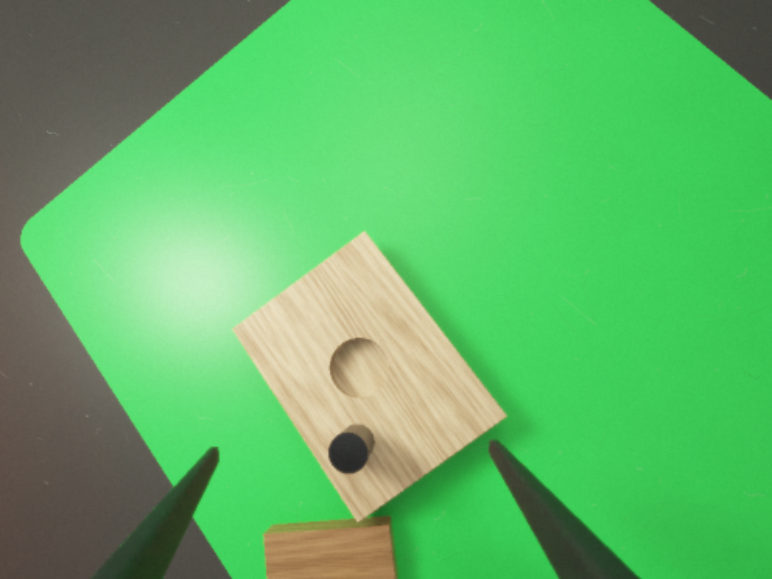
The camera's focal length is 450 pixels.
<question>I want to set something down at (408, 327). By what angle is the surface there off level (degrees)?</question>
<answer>0 deg</answer>
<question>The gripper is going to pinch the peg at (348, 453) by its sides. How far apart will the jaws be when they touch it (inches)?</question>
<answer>0.6 inches</answer>
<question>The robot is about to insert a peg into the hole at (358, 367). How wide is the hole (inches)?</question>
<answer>1.1 inches</answer>
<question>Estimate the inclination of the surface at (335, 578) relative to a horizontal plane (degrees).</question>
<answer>0 deg</answer>
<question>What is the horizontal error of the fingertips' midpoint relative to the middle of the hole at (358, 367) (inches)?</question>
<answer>1.2 inches</answer>
